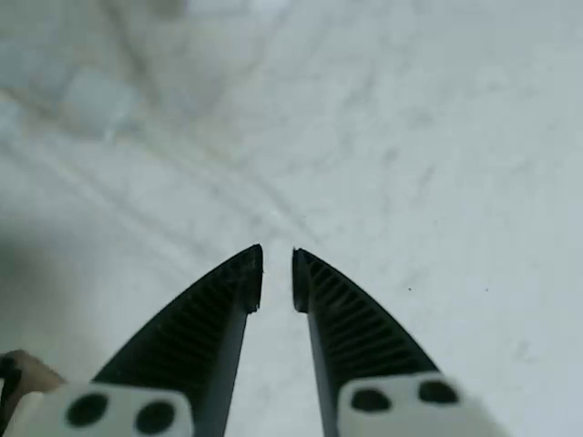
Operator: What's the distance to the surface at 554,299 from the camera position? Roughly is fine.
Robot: About 31 cm.
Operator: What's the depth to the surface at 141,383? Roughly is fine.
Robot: About 8 cm.
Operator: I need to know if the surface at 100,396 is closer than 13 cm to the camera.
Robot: Yes.
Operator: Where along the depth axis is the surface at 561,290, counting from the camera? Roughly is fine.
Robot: About 31 cm.
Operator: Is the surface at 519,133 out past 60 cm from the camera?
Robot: No.
